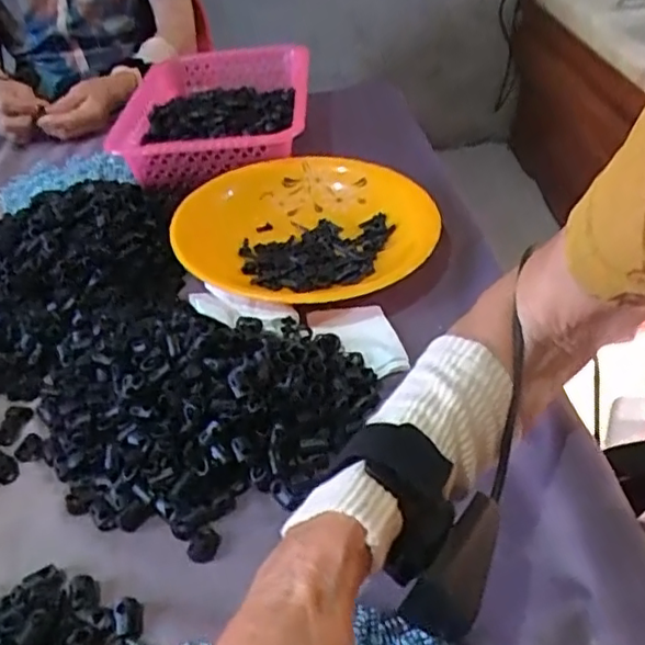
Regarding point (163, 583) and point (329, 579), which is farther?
point (163, 583)

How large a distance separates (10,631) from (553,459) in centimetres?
32.5

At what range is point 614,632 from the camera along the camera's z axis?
0.340 meters

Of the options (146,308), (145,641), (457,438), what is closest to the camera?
(457,438)

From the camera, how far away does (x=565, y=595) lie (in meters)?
0.361

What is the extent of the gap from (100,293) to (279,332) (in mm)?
171

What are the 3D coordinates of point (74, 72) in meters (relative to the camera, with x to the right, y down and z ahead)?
(-0.395, -0.397, 1.065)

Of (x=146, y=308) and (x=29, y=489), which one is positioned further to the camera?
(x=146, y=308)

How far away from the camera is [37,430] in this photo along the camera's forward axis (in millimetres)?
488

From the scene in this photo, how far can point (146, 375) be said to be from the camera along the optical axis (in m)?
0.487

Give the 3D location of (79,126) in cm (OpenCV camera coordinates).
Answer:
(-32.1, -25.9, 88.5)

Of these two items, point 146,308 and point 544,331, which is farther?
point 146,308

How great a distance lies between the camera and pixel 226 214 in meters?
0.663

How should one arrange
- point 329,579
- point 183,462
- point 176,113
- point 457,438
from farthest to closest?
point 176,113 → point 183,462 → point 457,438 → point 329,579

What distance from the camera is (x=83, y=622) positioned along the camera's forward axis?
0.375 m

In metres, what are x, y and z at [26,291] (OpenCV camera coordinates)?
(-0.266, -0.028, 0.603)

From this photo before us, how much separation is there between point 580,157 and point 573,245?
159.3 cm

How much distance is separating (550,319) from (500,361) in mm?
33

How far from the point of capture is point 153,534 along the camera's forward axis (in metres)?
0.422

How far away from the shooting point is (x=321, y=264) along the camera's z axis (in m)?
0.621

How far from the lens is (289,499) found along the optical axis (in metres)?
0.427

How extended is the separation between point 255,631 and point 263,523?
0.186 metres

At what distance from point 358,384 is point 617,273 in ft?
0.750
